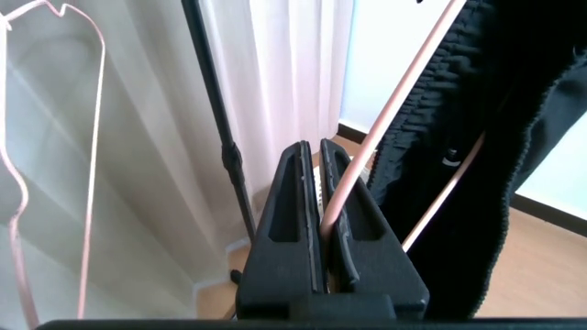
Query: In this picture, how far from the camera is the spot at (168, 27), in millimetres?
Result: 641 mm
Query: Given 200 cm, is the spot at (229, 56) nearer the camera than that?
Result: yes
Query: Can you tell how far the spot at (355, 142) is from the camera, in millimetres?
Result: 1778 mm
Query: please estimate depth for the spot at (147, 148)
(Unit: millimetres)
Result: 697 mm
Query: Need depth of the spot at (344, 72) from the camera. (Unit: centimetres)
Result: 153.1 cm
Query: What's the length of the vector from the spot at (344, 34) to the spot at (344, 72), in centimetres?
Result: 21.9 cm
